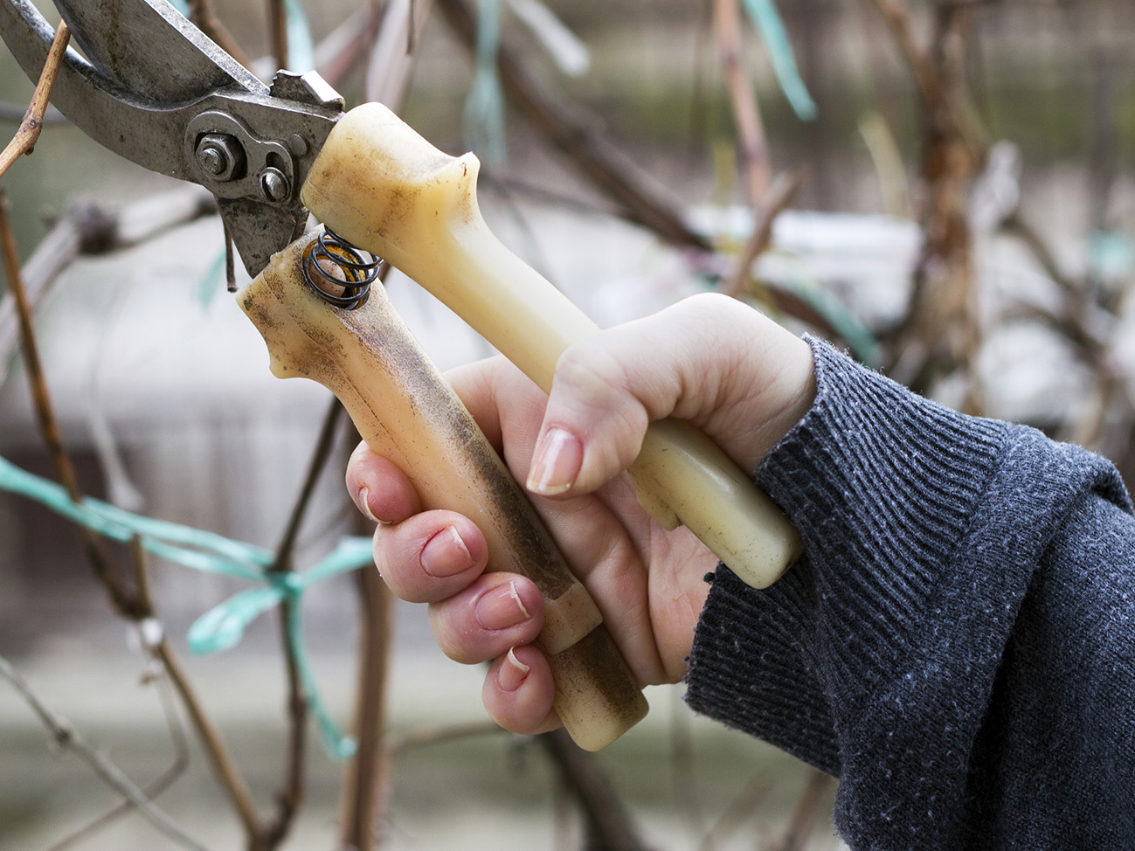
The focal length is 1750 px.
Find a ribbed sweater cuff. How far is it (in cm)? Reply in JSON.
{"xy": [855, 558], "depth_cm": 37.8}
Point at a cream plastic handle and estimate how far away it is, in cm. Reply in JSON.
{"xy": [446, 473], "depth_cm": 40.5}
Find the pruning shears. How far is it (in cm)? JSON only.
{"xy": [336, 277], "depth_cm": 38.5}
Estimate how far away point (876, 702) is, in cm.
38.0
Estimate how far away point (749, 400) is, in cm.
40.3
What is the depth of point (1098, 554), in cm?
38.1
